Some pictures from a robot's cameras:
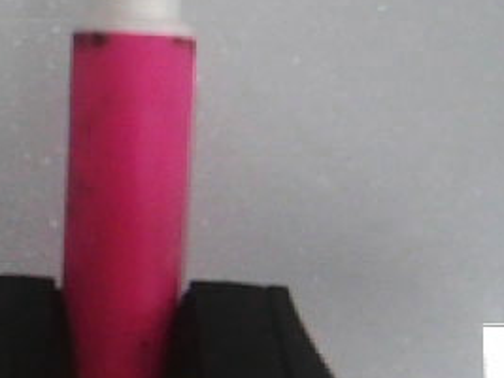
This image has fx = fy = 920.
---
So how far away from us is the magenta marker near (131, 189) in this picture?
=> Somewhere near 10.5 centimetres.
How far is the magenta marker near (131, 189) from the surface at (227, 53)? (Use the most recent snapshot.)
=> Looks like 5.3 centimetres.
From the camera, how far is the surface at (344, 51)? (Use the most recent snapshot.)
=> Looks like 15.5 centimetres.
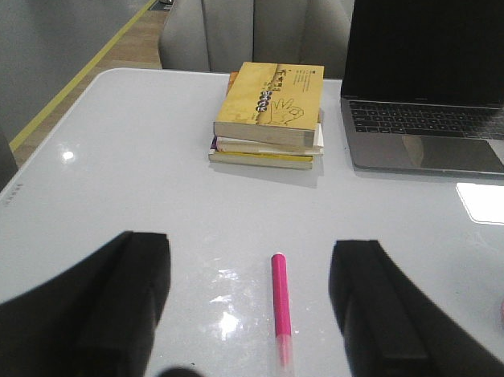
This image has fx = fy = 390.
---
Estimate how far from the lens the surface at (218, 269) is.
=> The surface at (218, 269) sits about 44.2 centimetres away.
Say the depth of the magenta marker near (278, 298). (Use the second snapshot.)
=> I'd say 40.1 centimetres.
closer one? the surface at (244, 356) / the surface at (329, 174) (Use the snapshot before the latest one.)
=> Going with the surface at (244, 356).
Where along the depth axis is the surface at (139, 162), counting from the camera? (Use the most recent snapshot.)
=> 58.1 centimetres.
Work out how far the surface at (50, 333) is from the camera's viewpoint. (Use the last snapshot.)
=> 6.7 centimetres from the camera.
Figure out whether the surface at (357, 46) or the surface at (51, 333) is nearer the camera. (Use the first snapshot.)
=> That would be the surface at (51, 333).
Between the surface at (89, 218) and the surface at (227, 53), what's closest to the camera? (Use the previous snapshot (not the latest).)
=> Should be the surface at (89, 218).
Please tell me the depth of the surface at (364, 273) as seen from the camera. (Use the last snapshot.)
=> 9.5 centimetres, roughly.
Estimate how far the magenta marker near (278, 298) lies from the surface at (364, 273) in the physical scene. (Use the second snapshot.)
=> That's roughly 32.0 centimetres.
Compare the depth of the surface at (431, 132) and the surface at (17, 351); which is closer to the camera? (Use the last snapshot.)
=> The surface at (17, 351), by the look of it.
